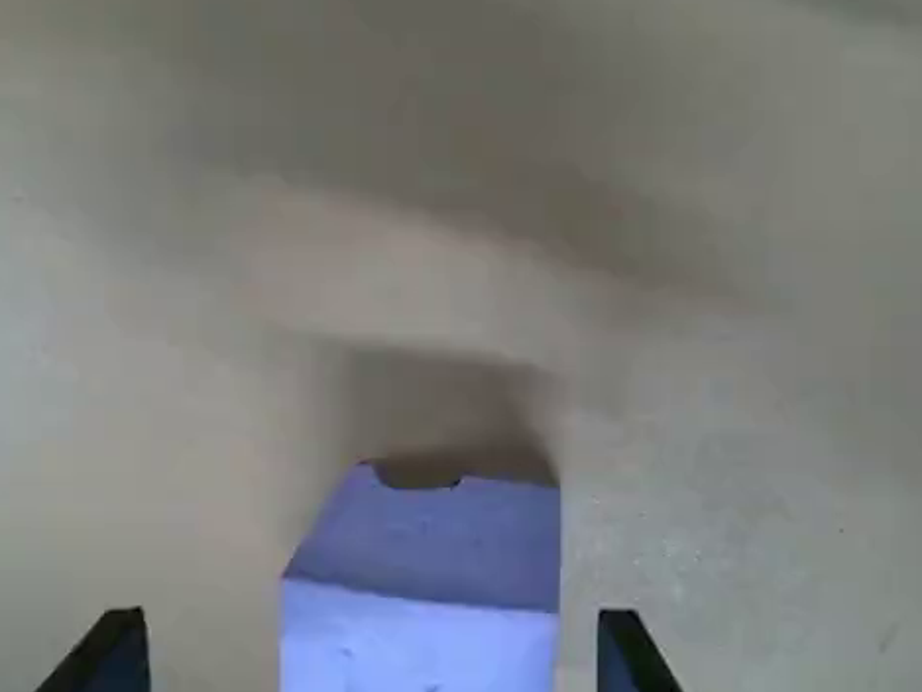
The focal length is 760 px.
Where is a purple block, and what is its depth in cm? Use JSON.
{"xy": [421, 679], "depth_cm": 14.5}
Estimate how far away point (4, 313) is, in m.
0.216
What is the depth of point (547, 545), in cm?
17.0
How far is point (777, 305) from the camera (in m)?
0.183
